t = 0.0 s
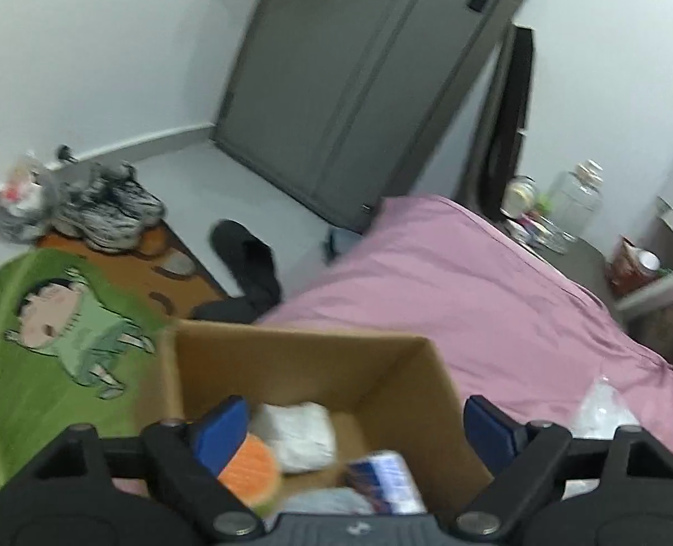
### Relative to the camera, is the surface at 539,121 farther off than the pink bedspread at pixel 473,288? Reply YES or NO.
YES

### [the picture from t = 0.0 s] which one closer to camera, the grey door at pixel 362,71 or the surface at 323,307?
surface at 323,307

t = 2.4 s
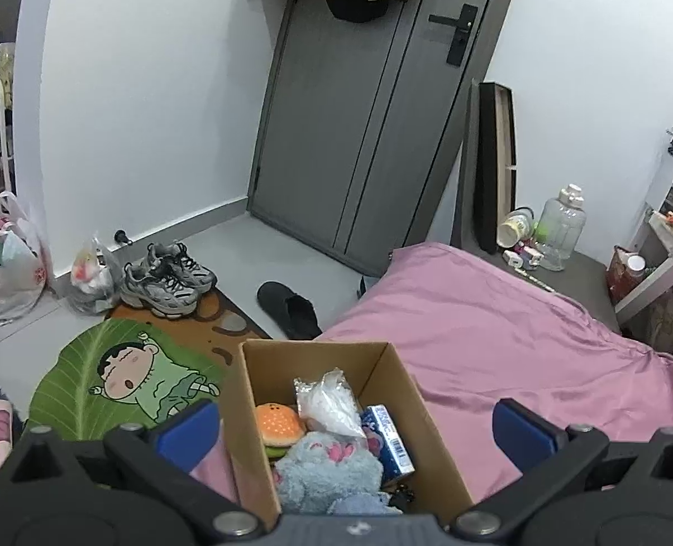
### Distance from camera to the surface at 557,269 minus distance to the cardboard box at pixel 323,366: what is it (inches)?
23.3

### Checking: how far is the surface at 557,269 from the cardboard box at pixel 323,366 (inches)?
33.4

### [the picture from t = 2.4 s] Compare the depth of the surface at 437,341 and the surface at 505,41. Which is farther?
surface at 505,41

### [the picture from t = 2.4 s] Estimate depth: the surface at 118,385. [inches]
35.8

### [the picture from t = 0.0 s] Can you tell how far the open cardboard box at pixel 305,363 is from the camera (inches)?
8.9

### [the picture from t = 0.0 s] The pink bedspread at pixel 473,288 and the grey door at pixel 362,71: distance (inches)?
37.3

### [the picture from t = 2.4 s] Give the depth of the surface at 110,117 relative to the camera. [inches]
40.0

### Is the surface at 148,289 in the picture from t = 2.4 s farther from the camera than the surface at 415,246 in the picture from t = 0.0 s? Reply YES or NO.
YES

